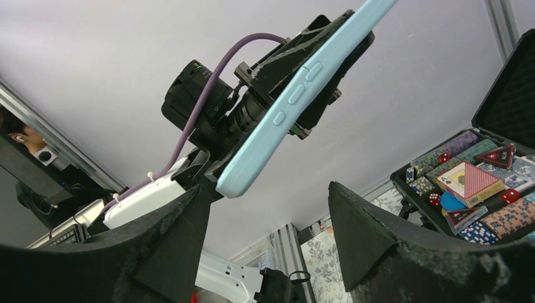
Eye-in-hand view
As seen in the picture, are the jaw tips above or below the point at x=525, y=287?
The jaw tips appear above the point at x=525, y=287 in the picture.
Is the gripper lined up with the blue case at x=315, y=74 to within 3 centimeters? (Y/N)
N
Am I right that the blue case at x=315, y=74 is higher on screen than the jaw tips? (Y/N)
Y.
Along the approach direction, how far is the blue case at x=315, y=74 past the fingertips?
Around 2.2 centimeters to go.
